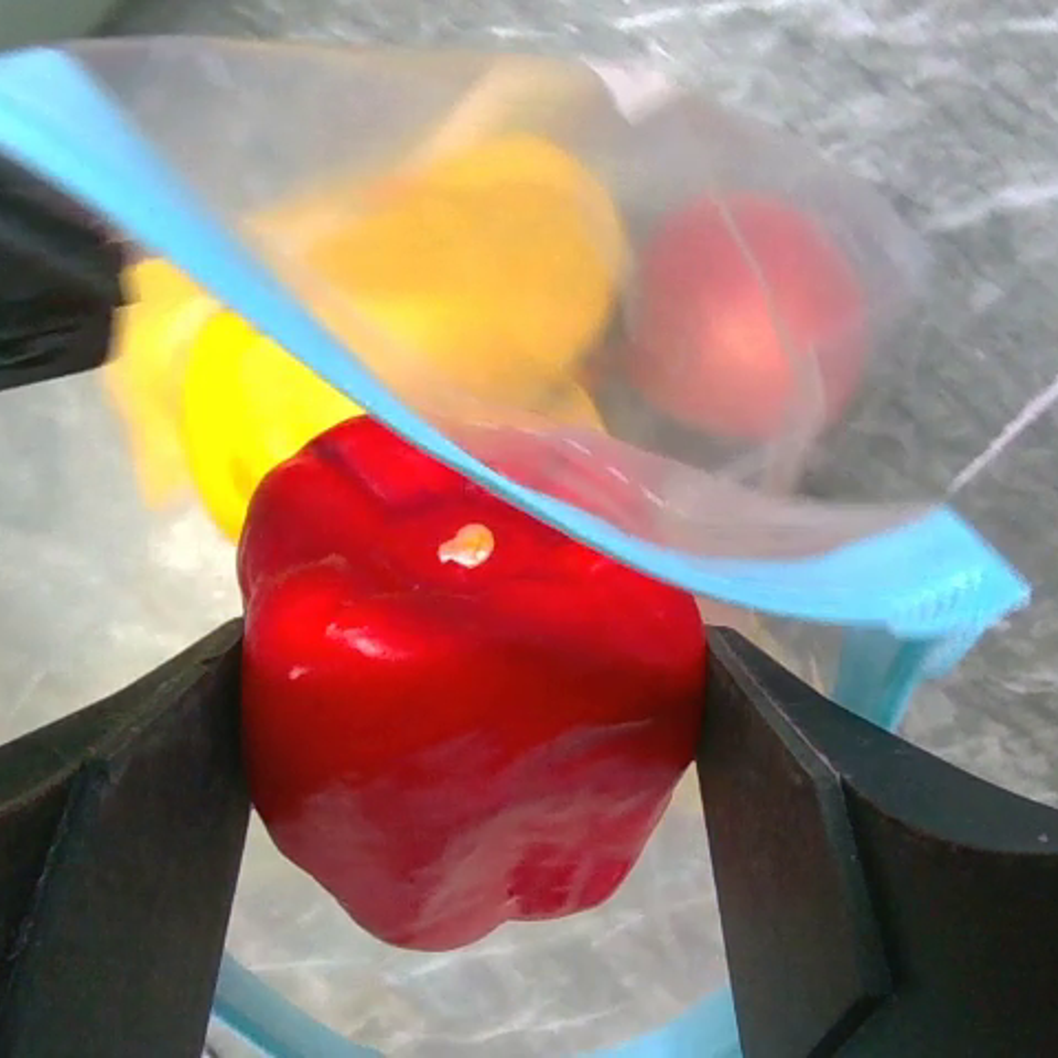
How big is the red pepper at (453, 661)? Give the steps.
Actual span ~ 6.3 cm
Endpoints: (328, 890), (532, 519)
Apparent span = sqrt((532 - 328)**2 + (890 - 519)**2) = 423 px
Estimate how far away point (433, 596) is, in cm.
12.3
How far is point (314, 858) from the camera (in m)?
0.136
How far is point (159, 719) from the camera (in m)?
0.100
